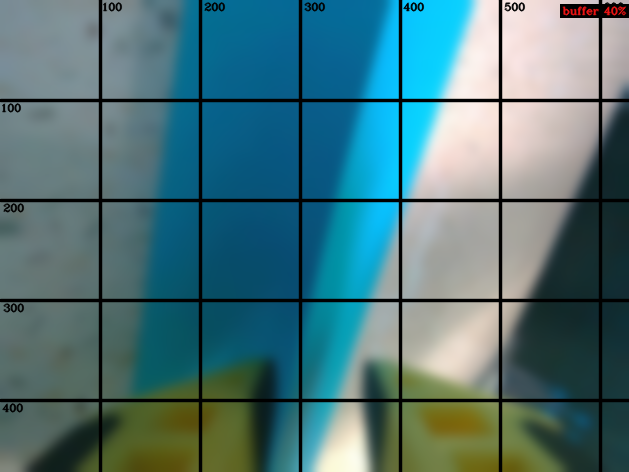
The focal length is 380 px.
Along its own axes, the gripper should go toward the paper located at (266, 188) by 12 mm left and 45 mm up.
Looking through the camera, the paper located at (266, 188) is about 82 mm away.
